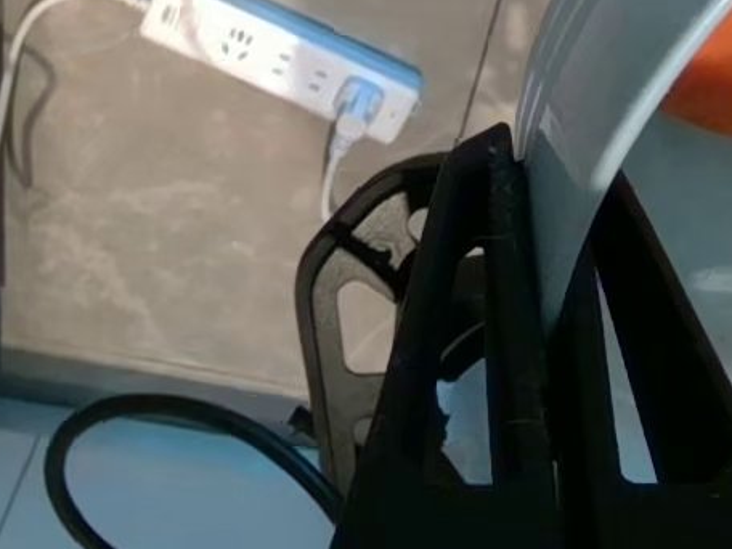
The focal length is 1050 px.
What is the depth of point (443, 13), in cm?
78.3
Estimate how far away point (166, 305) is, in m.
0.957
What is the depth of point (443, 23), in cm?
78.7
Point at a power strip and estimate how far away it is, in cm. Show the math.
Location: (212, 20)
Opposite edges: (264, 90), (297, 13)
Size in the image = √((297 − 264)² + (90 − 13)²) = 84 px
Actual size ≈ 6.2 cm
Distance = focal length × actual size / size in the image = 1050 × 6.2 / 84 = 77.5 cm
